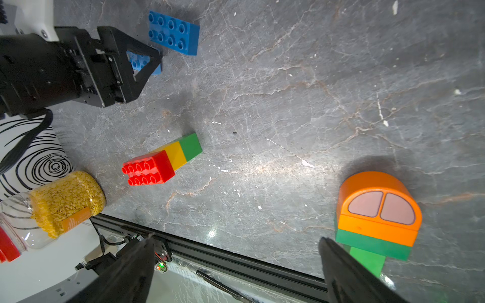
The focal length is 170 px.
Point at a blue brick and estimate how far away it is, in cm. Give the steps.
Position in the image: (175, 34)
Edge pixels: (149, 25), (198, 42)
Size in pixels = √((198 - 149)² + (42 - 25)²) = 52 px
Physical size ≈ 6.6 cm
Distance from the camera = focal length × physical size / size in pixels = 170 × 6.6 / 52 = 21.6 cm
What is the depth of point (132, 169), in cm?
20.5
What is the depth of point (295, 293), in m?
0.302
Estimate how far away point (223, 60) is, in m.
0.213
